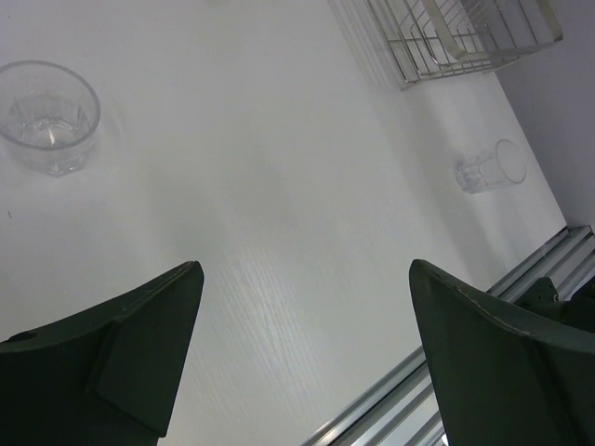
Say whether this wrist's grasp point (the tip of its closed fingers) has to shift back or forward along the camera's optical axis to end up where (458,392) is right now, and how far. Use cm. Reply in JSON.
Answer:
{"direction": "back", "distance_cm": 4.8}

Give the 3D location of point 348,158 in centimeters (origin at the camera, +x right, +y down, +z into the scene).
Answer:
(5.5, -7.8, 43.7)

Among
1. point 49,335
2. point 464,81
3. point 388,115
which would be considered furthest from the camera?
point 464,81

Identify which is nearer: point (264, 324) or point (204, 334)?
point (204, 334)

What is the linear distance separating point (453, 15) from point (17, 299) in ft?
2.44

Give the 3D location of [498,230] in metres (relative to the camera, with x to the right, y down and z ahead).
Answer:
(0.298, 0.011, 0.548)

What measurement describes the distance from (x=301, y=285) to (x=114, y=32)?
11.84 inches

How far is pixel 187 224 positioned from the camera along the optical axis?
32.7cm

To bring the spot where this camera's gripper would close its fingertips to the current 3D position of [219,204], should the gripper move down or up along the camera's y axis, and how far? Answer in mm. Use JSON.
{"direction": "up", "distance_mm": 37}

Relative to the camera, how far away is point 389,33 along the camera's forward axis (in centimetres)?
53.5

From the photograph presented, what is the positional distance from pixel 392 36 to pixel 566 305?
0.44 meters

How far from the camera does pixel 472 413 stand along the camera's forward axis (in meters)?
0.09

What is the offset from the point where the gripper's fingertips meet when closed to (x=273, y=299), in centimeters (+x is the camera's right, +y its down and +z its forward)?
(-2.8, 5.4, 20.0)

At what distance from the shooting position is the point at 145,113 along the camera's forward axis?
1.094ft

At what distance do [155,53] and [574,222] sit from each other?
30.10 inches

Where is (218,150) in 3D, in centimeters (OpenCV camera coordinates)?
(-8.3, -7.2, 35.9)

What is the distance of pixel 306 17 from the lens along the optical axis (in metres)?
0.46

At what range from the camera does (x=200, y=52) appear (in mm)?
377

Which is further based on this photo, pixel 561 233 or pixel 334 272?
pixel 561 233

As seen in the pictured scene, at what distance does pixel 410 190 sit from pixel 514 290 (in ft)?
0.74

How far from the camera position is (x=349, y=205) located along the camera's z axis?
16.56 inches

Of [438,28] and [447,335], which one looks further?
[438,28]

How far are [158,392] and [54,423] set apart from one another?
0.138ft

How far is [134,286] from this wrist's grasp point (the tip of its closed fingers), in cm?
20.3

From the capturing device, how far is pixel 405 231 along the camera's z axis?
1.488 feet

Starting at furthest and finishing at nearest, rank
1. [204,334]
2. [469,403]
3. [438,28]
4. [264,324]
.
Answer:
[438,28] → [264,324] → [204,334] → [469,403]

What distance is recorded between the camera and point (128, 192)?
310mm
